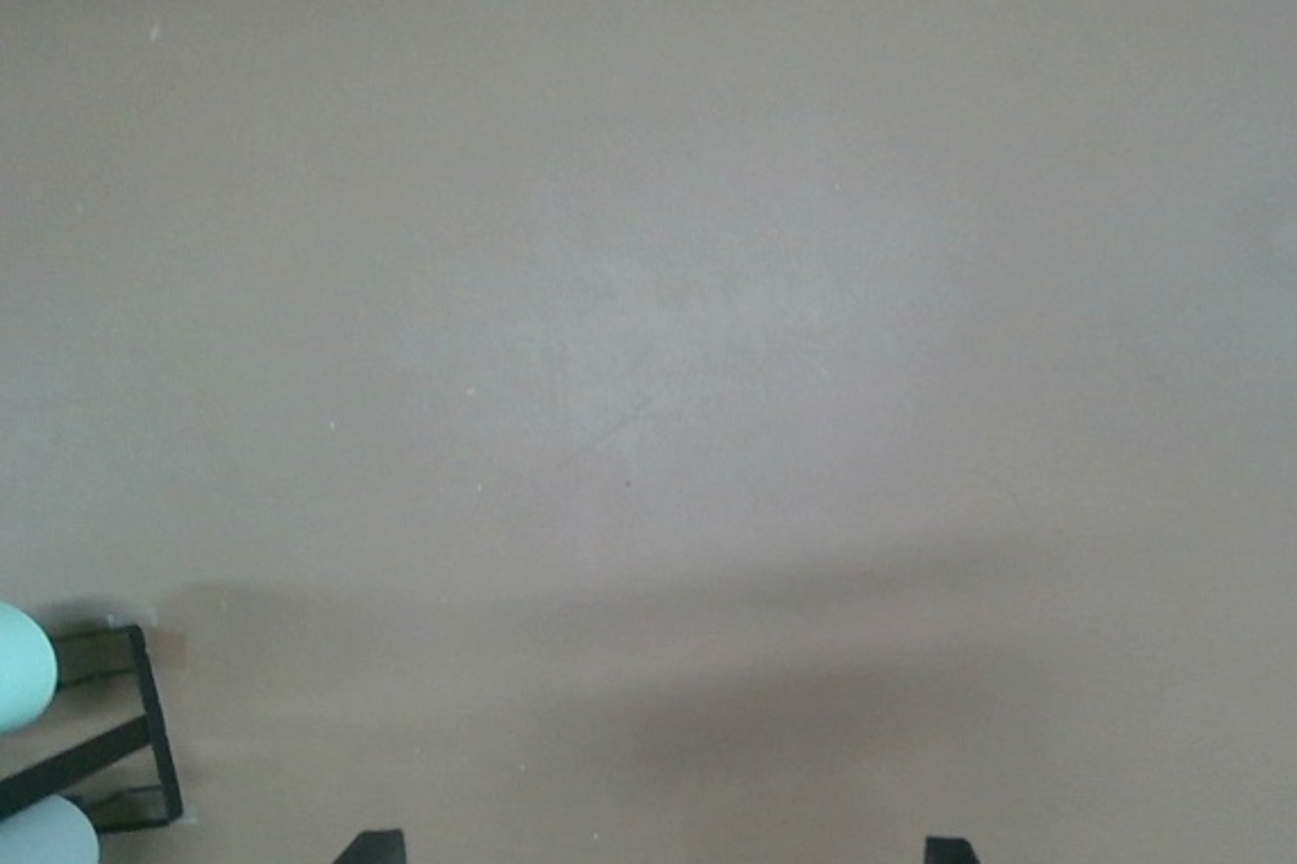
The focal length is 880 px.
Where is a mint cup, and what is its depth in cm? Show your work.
Location: (17, 665)
Edges: (29, 617), (29, 724)
Apparent size = 724 − 617 = 107 px
Physical size ≈ 5.7 cm
Depth = focal length × physical size / apparent size = 880 × 5.7 / 107 = 46.9 cm
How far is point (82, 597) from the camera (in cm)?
54.9
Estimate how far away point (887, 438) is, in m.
0.547
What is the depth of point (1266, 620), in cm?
56.4
